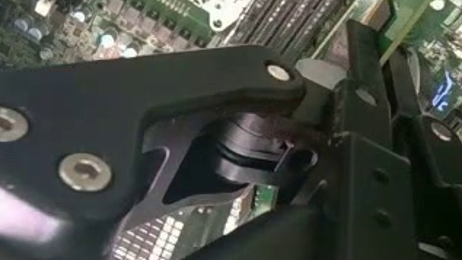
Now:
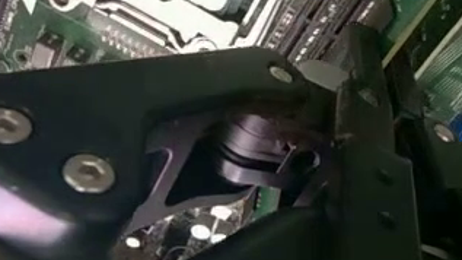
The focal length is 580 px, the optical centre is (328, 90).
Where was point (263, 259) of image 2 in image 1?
on the gripper
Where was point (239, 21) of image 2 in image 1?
out of view
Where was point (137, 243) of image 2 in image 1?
hidden
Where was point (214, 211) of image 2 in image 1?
hidden
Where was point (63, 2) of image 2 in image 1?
out of view
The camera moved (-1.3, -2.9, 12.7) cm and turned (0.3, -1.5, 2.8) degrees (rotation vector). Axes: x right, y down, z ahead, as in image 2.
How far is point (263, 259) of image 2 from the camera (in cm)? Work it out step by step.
Same point in image 1: it moves with the camera, so can't triangulate
Estimated depth ≈ 7.7 cm
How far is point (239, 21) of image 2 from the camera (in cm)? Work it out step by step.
Same point in image 1: out of view, so can't triangulate
Estimated depth ≈ 19.2 cm
